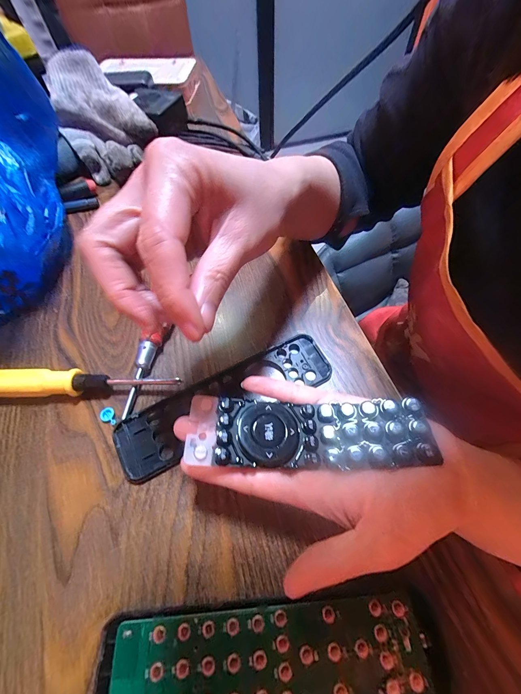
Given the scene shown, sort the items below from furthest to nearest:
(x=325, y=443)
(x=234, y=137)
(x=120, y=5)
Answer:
(x=120, y=5) > (x=234, y=137) > (x=325, y=443)

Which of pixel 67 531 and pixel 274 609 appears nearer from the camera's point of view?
pixel 274 609

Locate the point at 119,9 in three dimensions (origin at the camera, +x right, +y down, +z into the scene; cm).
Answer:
(-33.3, -79.6, 66.3)

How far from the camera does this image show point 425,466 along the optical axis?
14.4cm

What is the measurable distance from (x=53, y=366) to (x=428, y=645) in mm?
303

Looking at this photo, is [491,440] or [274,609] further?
[491,440]

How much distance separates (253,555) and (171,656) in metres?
0.056

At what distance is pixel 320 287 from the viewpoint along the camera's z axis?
277 mm

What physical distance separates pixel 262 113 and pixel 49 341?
1.714m

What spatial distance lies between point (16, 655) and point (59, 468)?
3.59 inches

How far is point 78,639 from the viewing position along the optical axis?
15.0 cm

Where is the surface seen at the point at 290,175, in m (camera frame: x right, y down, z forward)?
(0.018, -0.100, 0.163)

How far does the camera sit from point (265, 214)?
0.462 feet

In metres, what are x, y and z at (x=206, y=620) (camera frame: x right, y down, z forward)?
(-0.027, 0.138, 0.142)

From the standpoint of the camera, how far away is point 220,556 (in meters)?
0.168

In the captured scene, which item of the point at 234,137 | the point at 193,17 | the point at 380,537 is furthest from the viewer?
the point at 193,17

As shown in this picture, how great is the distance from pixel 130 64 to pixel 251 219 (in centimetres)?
61.5

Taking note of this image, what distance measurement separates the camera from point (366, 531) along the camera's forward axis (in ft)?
0.439

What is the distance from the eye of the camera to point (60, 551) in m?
0.170

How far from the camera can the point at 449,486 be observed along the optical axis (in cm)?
14.0

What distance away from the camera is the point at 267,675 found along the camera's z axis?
0.432 ft

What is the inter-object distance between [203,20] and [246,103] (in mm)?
522
